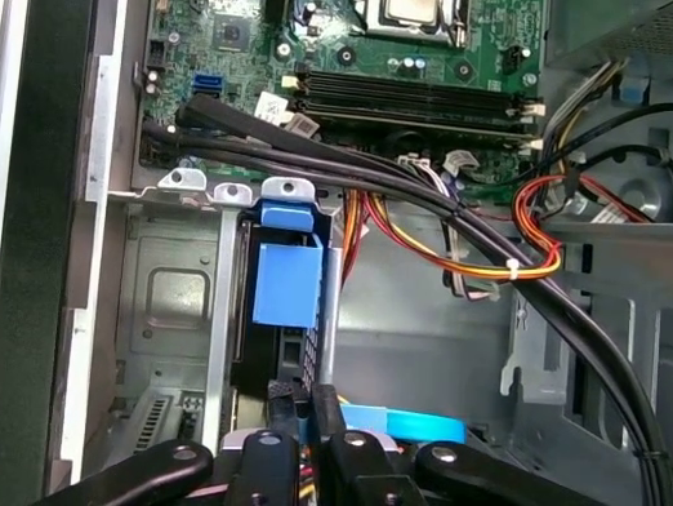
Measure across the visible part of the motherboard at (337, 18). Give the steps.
Actual size ≈ 24.5 cm
Endpoints: (152, 3), (542, 35)
Size in the image = √((542 - 152)² + (35 - 3)²) = 391 px
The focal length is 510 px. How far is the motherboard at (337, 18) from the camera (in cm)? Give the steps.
Distance = focal length · actual size / size in the image = 510 · 24.5 / 391 = 32.0 cm
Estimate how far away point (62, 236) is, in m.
0.14
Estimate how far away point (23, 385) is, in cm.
14.2
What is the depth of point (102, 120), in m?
0.15
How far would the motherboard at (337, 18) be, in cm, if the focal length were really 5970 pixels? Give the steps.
Distance = focal length · actual size / size in the image = 5970 · 24.5 / 391 = 374.1 cm
